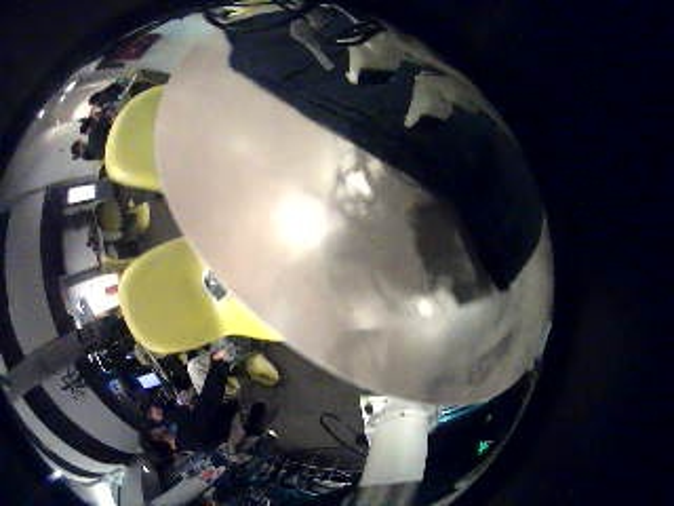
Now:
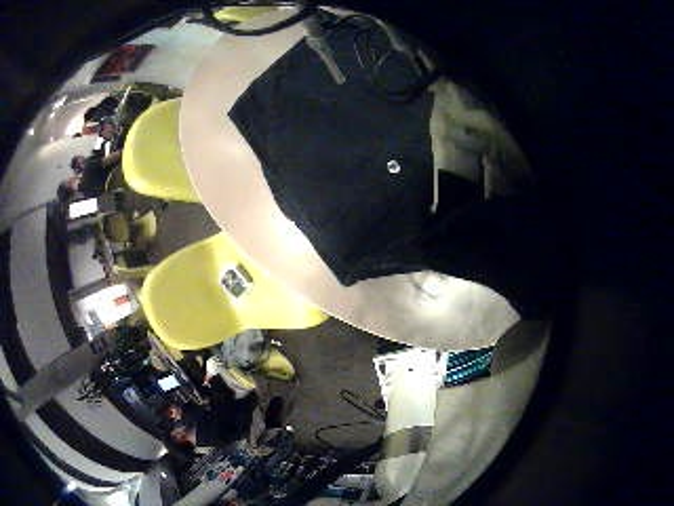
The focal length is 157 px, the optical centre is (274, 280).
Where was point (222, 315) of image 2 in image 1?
[202, 318]
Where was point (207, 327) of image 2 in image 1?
[185, 331]
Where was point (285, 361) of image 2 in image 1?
[270, 367]
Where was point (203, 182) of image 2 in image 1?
[167, 170]
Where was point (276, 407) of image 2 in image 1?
[258, 414]
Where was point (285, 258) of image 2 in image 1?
[248, 273]
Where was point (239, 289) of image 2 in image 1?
[219, 293]
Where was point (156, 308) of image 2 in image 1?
[133, 307]
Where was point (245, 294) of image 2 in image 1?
[225, 298]
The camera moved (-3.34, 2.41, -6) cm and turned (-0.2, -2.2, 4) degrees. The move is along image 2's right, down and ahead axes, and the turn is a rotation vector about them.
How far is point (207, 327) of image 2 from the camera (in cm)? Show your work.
Same point in image 1: (185, 331)
Lens distortion: too large to triangulate
Depth by eye ≈ 67.8 cm
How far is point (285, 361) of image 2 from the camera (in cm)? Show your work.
Same point in image 1: (270, 367)
Lens distortion: too large to triangulate
Depth by eye ≈ 137.4 cm
